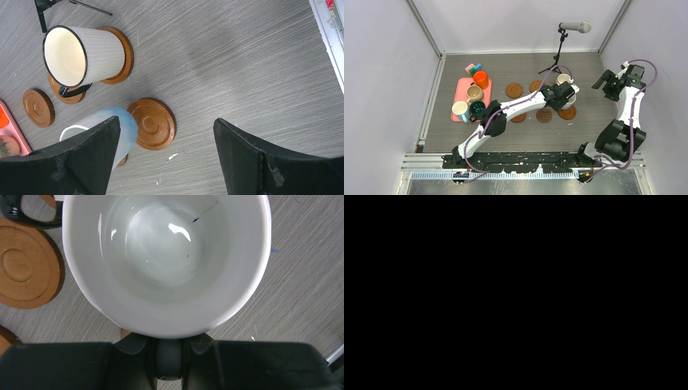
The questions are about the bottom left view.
closer to viewer pixel (80, 264) vs pixel (39, 269) = Pixel (80, 264).
nearest to cam (pixel (273, 268)|pixel (218, 276)) = Pixel (218, 276).
pixel (238, 219) depth from viewpoint = 86 mm.
depth to pixel (68, 234) = 76 mm.
